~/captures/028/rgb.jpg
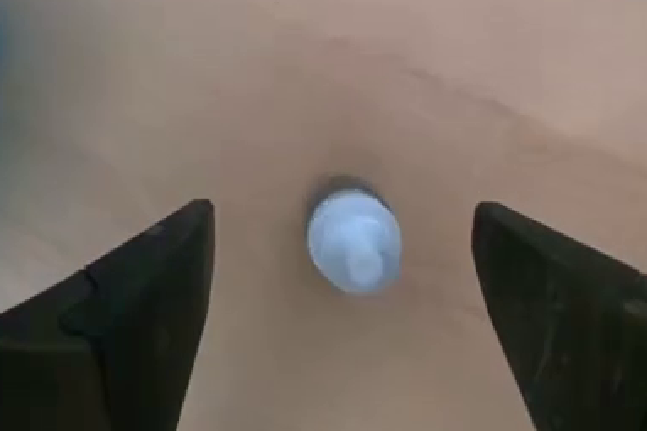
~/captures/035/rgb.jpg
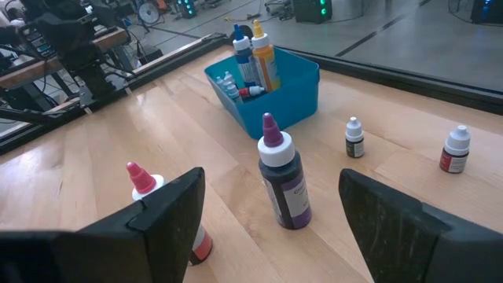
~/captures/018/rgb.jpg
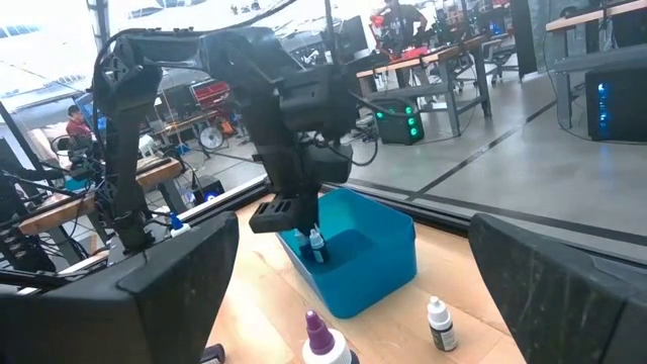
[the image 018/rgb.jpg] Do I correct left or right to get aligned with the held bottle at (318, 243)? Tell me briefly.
Hmm, left.
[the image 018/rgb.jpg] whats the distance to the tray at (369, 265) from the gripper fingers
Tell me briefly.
Something like 249 mm.
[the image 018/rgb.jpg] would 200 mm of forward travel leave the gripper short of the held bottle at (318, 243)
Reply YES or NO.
YES.
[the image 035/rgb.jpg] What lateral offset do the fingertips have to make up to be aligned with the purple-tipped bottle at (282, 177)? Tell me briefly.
Roughly 13 mm right.
